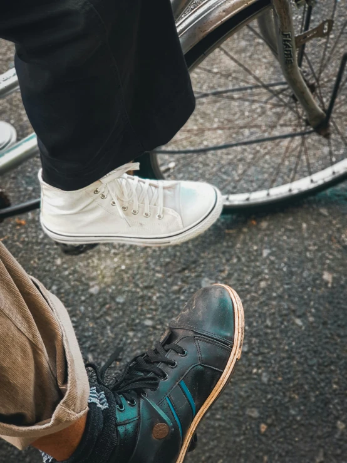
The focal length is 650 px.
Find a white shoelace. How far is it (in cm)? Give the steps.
Location: (131, 192)
Opposite edges: (100, 179), (163, 203)
Size in the image = √((163 − 100)² + (203 − 179)²) = 67 px
Physical size ≈ 9.6 cm
Depth = focal length × physical size ÷ size in the image = 650 × 9.6 ÷ 67 = 93.1 cm
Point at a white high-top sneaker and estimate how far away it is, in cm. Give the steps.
Location: (129, 210)
Opposite edges: (41, 213), (222, 207)
Size in the image = √((222 − 41)² + (213 − 207)²) = 181 px
Physical size ≈ 26.0 cm
Depth = focal length × physical size ÷ size in the image = 650 × 26.0 ÷ 181 = 93.4 cm
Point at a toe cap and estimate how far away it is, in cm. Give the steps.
Location: (210, 314)
Opposite edges: (183, 309), (234, 319)
Size in the image = √((234 − 183)² + (319 − 309)²) = 52 px
Physical size ≈ 7.2 cm
Depth = focal length × physical size ÷ size in the image = 650 × 7.2 ÷ 52 = 90.0 cm
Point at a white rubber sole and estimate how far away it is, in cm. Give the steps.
Location: (145, 240)
Opposite edges: (52, 239), (217, 218)
Size in the image = √((217 − 52)² + (239 − 218)²) = 166 px
Physical size ≈ 24.3 cm
Depth = focal length × physical size ÷ size in the image = 650 × 24.3 ÷ 166 = 95.2 cm
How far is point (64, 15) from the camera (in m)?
0.706
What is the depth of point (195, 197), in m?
0.957
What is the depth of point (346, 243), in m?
1.119
